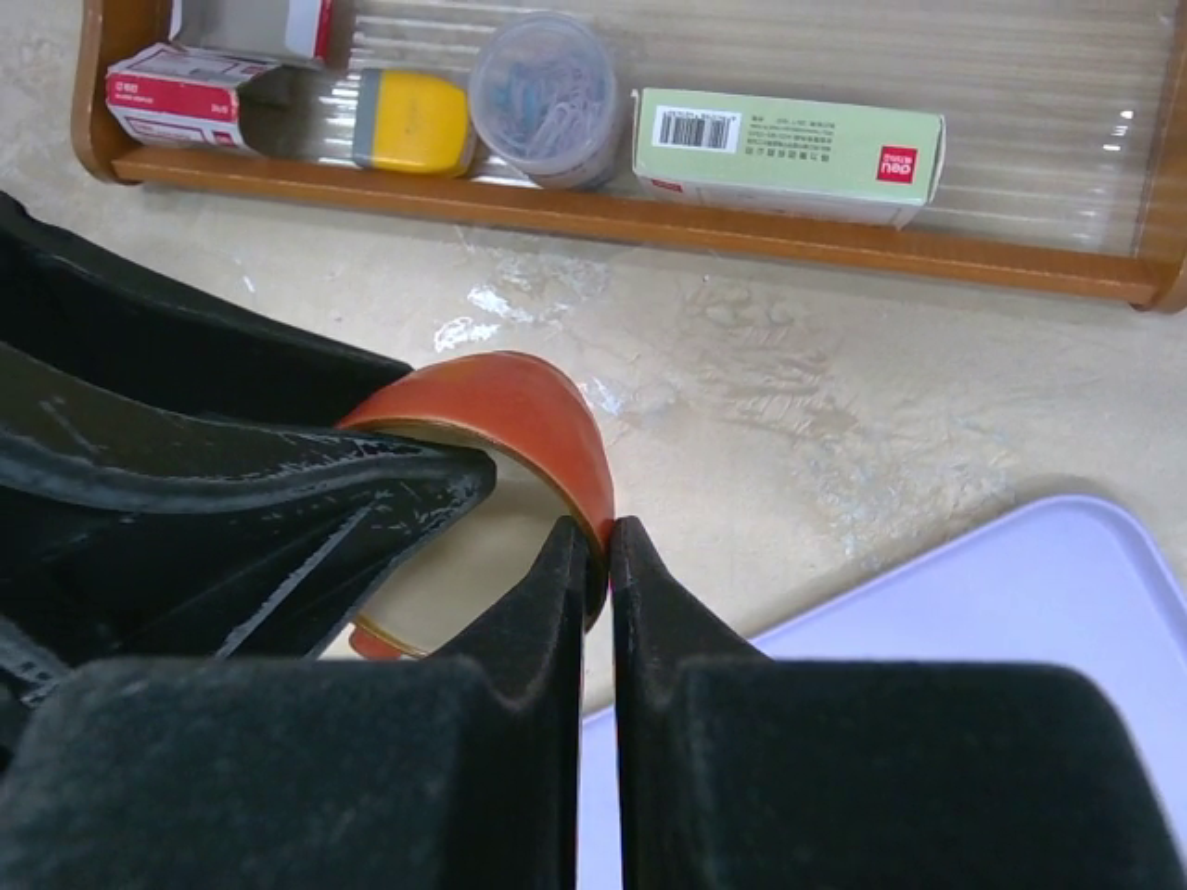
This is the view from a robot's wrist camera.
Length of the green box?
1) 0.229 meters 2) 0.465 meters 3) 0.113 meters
3)
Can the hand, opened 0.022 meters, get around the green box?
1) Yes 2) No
2)
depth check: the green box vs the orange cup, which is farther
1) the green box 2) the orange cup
1)
